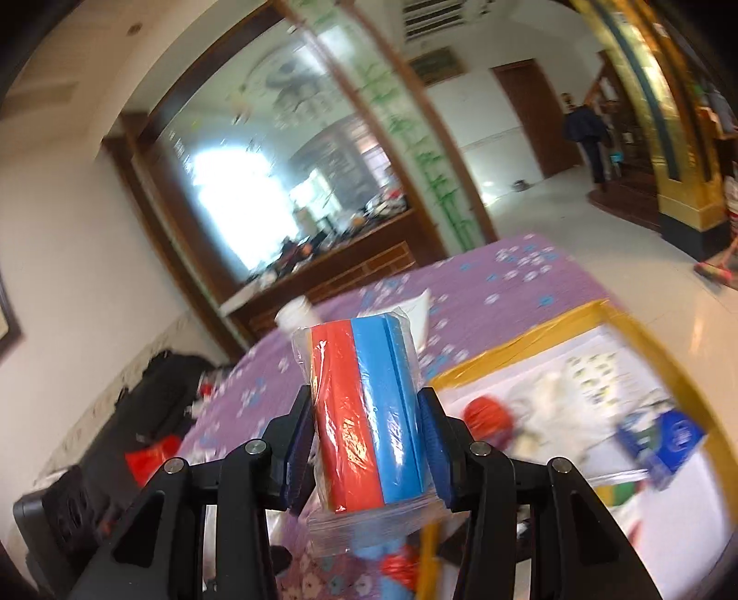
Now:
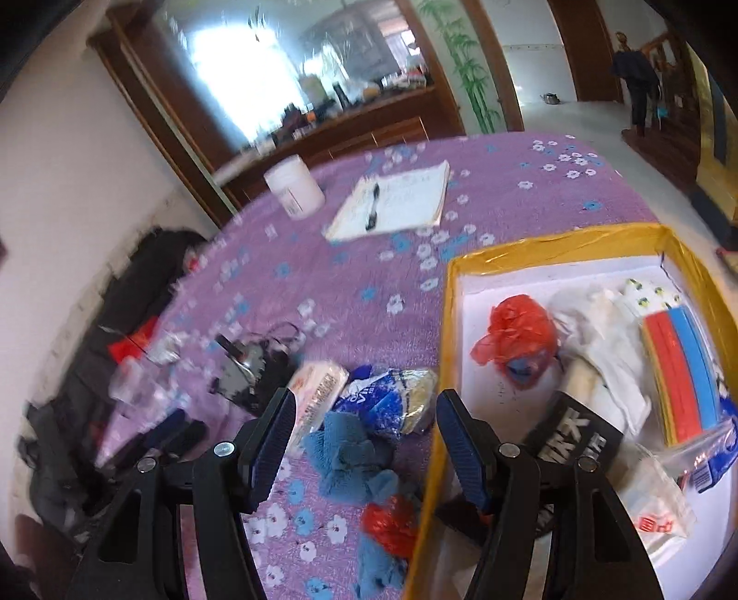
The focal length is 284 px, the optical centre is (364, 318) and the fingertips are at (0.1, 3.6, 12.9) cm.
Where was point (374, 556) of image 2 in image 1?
[393, 590]
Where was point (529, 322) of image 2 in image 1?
[488, 413]
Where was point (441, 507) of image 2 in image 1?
[440, 547]
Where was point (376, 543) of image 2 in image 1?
[394, 581]
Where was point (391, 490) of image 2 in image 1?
[401, 541]
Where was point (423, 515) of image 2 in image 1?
[425, 550]
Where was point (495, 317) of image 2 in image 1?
[464, 416]
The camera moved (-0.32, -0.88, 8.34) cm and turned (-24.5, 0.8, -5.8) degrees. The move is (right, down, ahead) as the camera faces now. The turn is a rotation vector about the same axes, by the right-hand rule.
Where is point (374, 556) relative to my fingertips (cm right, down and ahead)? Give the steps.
In image 1: (393, 590)
Lens distortion: too large to triangulate
Depth by eye ~ 11.8 cm
Right of the camera ~ 0.6 cm
Down from the camera ~ 13.3 cm
Offset = (right, down, depth) - fingertips = (0.6, 13.3, 11.8) - (0.1, 3.6, 12.9) = (0.5, 9.7, -1.1) cm
Would the fingertips close on that exact spot? no
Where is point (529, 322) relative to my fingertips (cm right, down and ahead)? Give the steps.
In image 1: (488, 413)
Lens distortion: too large to triangulate
Depth by eye ~ 16.2 cm
Right of the camera ~ 10.7 cm
Down from the camera ~ 0.2 cm
Offset = (right, down, depth) - fingertips = (10.7, 0.2, 16.2) - (0.1, 3.6, 12.9) = (10.6, -3.4, 3.3) cm
Would the fingertips close on that exact spot? no
